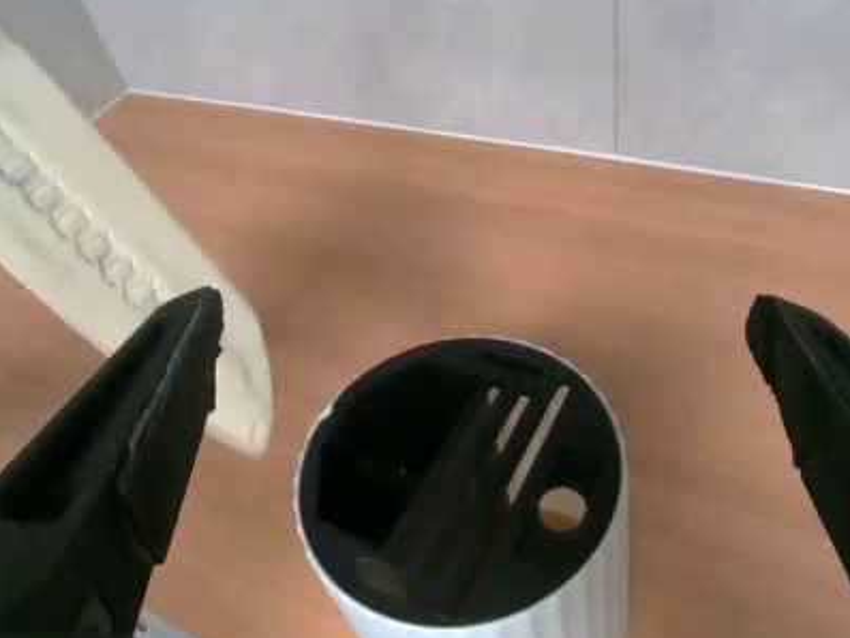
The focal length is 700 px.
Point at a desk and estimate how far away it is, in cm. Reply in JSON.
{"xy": [720, 225], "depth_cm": 67.3}
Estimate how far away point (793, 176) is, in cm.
64.6
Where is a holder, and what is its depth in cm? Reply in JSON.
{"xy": [474, 611], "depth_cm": 27.5}
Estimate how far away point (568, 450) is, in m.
0.311
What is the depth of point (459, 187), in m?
0.789
